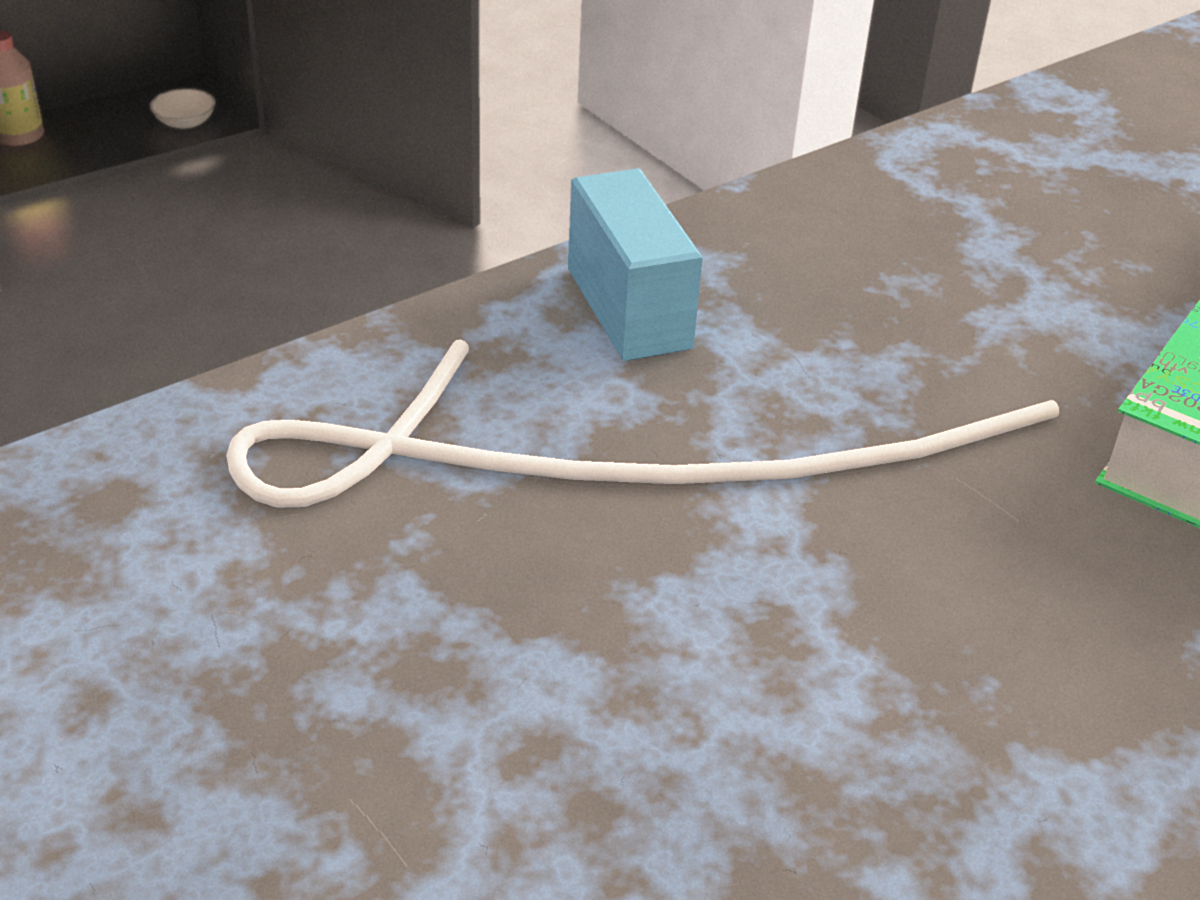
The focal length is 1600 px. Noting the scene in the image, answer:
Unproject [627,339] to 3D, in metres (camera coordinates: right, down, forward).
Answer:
(0.008, -0.031, 0.443)

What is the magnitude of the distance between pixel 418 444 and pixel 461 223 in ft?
5.131

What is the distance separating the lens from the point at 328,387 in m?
0.434

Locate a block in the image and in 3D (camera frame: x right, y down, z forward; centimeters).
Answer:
(633, 264), at (0.9, -5.0, 42.8)

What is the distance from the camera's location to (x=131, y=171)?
6.593 ft

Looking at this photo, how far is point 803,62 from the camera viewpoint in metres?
1.790

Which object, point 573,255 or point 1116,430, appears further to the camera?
point 573,255

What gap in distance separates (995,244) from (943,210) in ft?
0.077

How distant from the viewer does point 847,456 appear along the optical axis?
1.359ft

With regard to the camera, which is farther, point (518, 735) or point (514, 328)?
point (514, 328)

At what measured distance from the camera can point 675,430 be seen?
42.6 centimetres

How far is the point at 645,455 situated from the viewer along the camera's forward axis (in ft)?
1.371

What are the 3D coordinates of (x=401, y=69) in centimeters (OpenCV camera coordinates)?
(-23.3, -44.6, 187.1)

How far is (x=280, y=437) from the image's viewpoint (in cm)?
41.5

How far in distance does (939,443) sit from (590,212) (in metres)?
0.117

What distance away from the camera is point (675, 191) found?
2031mm

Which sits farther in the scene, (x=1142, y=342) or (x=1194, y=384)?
(x=1142, y=342)

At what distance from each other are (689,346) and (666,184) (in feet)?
5.321
